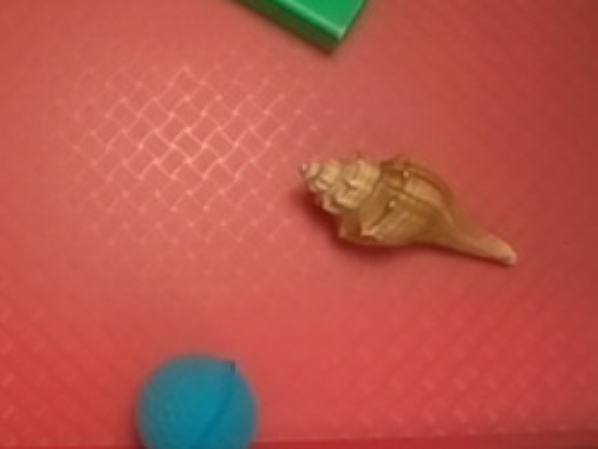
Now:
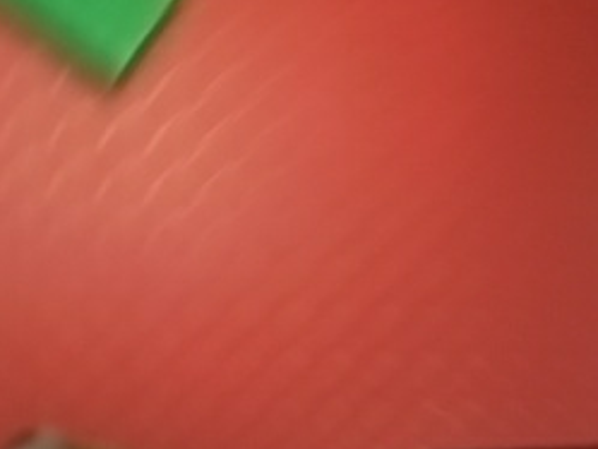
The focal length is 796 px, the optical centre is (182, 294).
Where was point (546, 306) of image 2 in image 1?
out of view
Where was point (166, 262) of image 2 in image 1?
[371, 159]
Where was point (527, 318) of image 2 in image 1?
out of view
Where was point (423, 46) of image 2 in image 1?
[517, 15]
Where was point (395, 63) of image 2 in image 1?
[500, 26]
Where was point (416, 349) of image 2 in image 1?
[536, 205]
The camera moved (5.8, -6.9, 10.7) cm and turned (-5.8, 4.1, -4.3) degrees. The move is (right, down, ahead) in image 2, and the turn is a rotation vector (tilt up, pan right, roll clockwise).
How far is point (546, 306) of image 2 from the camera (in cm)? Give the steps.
Match in image 1: out of view, so can't triangulate
Depth: about 20.1 cm
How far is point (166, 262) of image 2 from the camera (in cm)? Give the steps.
Match in image 1: (371, 159)
Lens distortion: small
Corrected for the turn = (371, 159) rotated by (5.8, -4.1, 4.3) degrees = (328, 90)
Disparity in y = 90 - 262 = -172 px
Pixels from centre = 90 - 294 = -204 px
Depth = (focal length * move down - pixels from centre * move ahead) / disparity = (796 * (-6.9) - (-204) * 10.7) / (-172) = (-5492.4 - (-2182.8)) / (-172) = -3309.6 / (-172) = 19.2 cm
